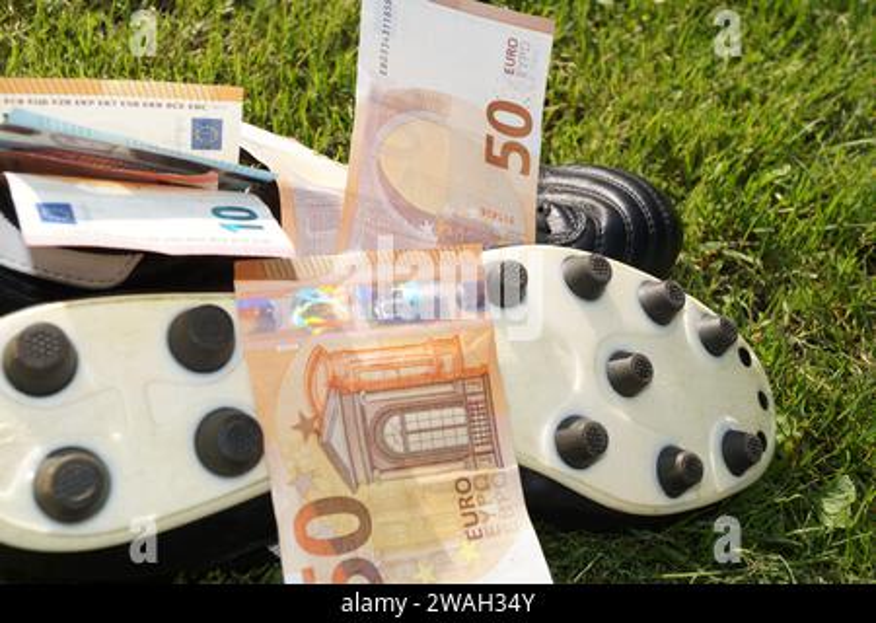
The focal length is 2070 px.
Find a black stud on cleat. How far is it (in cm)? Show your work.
Pixel: (71, 485)
Endpoints: (43, 511), (100, 460)
Size in pixels = √((100 - 43)² + (511 - 460)²) = 76 px
Real size ≈ 2.2 cm
Depth = focal length × real size / size in pixels = 2070 × 2.2 / 76 = 59.9 cm
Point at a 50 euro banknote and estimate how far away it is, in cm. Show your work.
Pixel: (384, 421)
Endpoints: (322, 257), (446, 581)
Size in pixels = √((446 - 322)² + (581 - 257)²) = 347 px
Real size ≈ 10.9 cm
Depth = focal length × real size / size in pixels = 2070 × 10.9 / 347 = 65.0 cm
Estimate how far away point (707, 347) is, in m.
0.692
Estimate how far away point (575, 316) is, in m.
0.677
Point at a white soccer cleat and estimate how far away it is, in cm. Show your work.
Pixel: (623, 386)
Endpoints: (485, 261), (748, 485)
Size in pixels = √((748 - 485)² + (485 - 261)²) = 345 px
Real size ≈ 11.2 cm
Depth = focal length × real size / size in pixels = 2070 × 11.2 / 345 = 67.2 cm
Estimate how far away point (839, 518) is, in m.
0.719
